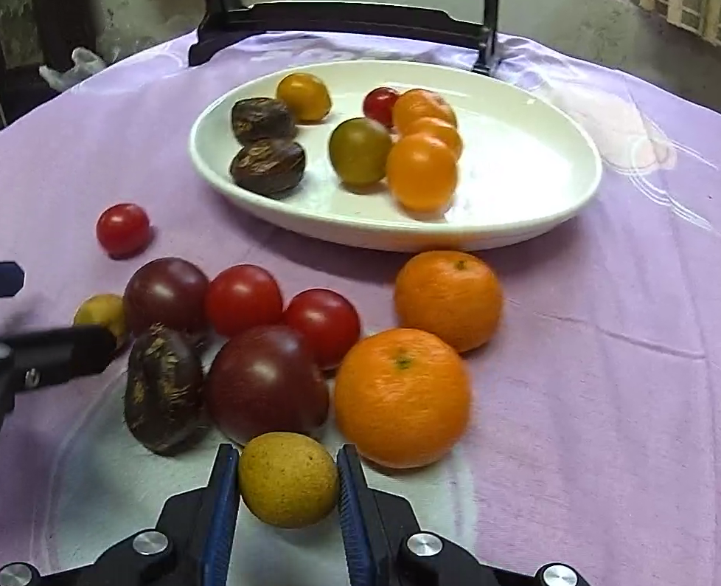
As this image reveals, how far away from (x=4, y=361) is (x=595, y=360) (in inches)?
8.58

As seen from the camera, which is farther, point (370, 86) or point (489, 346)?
point (370, 86)

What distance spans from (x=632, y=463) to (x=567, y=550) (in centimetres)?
4.8

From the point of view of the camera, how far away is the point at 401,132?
27.9cm

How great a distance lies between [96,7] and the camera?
3.934 ft

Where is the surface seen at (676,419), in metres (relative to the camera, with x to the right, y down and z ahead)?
(0.142, 0.049, 0.159)

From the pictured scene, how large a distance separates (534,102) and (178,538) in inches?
13.70

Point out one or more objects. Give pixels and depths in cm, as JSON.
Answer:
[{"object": "small yellow fruit", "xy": [288, 480], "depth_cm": 10.2}, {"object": "wrinkled brown fruit", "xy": [165, 391], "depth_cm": 12.9}, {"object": "orange", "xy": [402, 398], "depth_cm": 12.9}, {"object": "lone tomato", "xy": [122, 229], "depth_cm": 21.4}, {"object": "white dish", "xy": [545, 195], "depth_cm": 25.1}, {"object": "dark plum", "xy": [268, 384], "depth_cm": 13.0}]

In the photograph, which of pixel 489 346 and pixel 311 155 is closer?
pixel 489 346

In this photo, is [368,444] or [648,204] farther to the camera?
[648,204]

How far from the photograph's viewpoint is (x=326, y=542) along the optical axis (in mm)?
127

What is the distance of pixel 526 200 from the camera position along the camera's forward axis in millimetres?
250

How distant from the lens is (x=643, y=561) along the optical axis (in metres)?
0.118

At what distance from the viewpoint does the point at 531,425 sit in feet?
0.522

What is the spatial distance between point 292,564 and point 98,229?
0.195 m

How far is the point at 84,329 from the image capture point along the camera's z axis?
0.127 metres

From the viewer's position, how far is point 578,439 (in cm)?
15.5

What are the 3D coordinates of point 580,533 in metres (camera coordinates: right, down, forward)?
(0.080, 0.078, 0.128)
